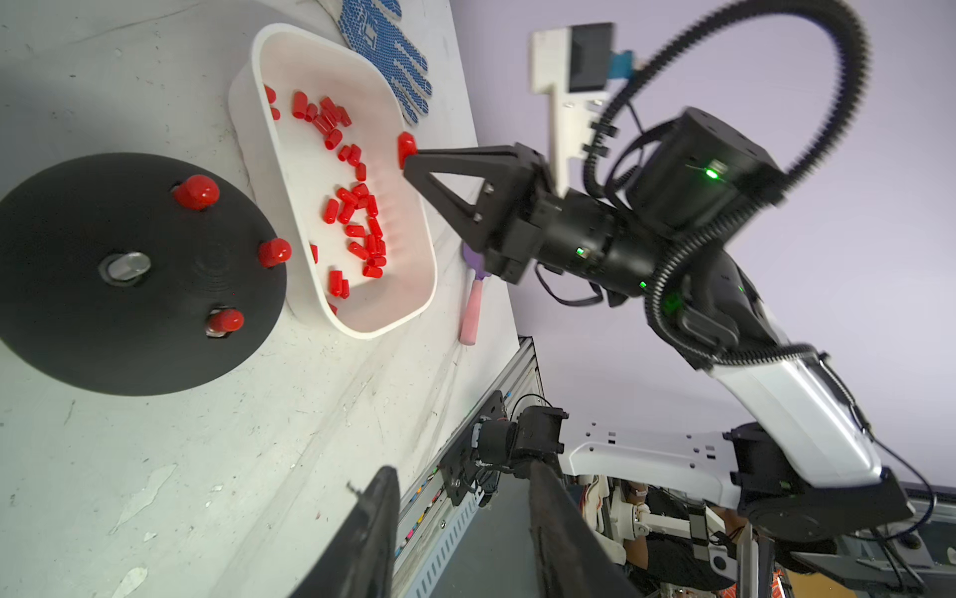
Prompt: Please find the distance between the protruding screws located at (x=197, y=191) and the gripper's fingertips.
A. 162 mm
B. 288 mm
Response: A

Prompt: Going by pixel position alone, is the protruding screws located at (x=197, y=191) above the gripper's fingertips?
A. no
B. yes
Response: B

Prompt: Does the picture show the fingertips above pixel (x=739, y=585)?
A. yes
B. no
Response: A

